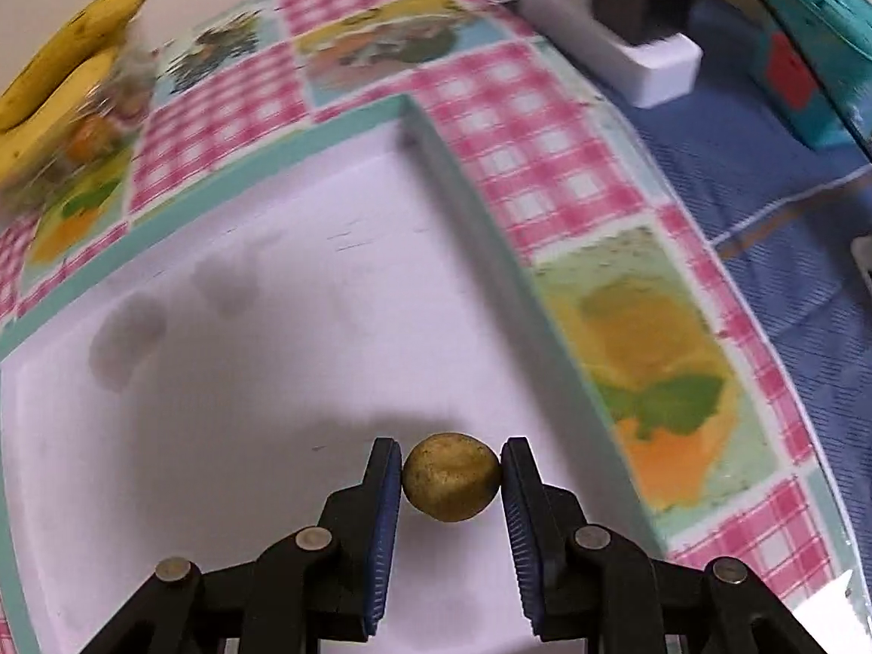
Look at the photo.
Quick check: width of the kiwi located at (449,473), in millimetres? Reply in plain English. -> My estimate is 25 millimetres.
